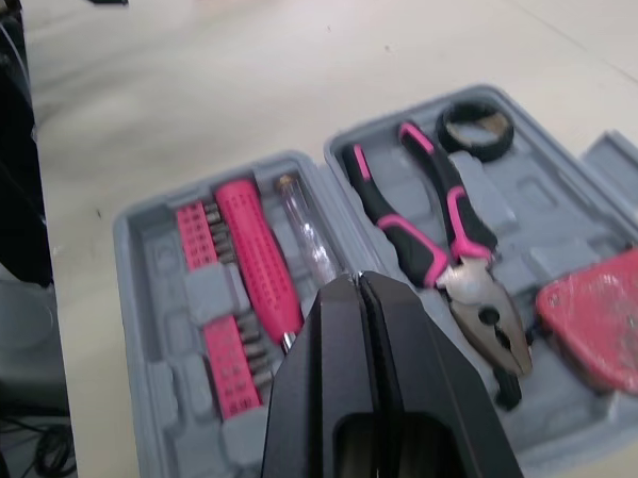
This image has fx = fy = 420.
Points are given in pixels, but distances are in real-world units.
Distance (the point at <182, 205>, the point at <263, 135>): 0.084 meters
nearer to lens (the point at <490, 231> / the point at <627, 447>): the point at <627, 447>
distance from camera to the point at <415, 193>: 0.237 meters
